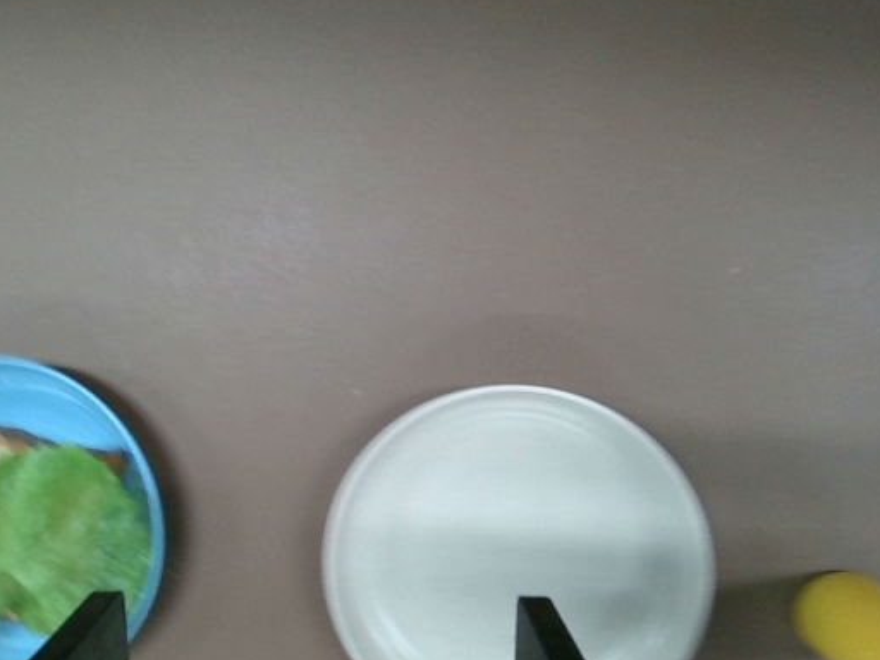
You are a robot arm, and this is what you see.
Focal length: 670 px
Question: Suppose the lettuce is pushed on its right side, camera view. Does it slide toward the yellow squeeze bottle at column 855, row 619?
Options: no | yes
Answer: no

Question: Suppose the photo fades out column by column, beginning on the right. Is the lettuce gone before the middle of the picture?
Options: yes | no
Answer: no

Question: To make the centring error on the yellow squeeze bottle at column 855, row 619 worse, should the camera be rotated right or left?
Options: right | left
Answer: left

